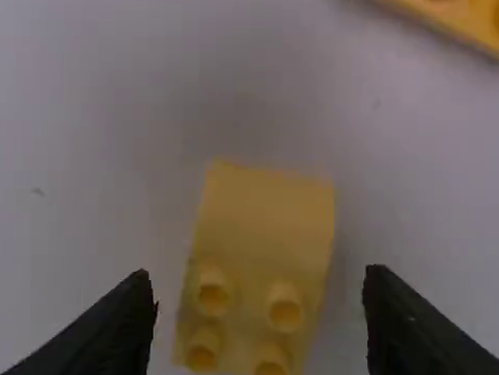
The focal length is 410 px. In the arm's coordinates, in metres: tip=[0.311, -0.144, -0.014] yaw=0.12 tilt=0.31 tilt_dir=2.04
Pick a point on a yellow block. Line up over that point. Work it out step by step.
Yellow block: pixel (259, 237)
Spot straight below the gripper: (260, 290)
Error right in the picture: about 0.000 m
Error up in the picture: about 0.014 m
Picture right, in the arm's axes = (cos(yaw), sin(yaw)) = (cos(0.12), sin(0.12)) = (0.993, 0.120)
Picture up, in the arm's axes = (-sin(yaw), cos(yaw)) = (-0.120, 0.993)
Move = error right * picture right + error up * picture up = 0.000 * (0.993, 0.120) + 0.014 * (-0.120, 0.993) = (-0.002, 0.014) m
Goal = tip + move = (0.311, -0.144) + (-0.002, 0.014) = (0.309, -0.130) m
Distance to move = sqrt((-0.002)^2 + 0.014^2) = 0.014 m
Lined up before the move (within 0.02 m)? 0.014 < 0.02, so yes
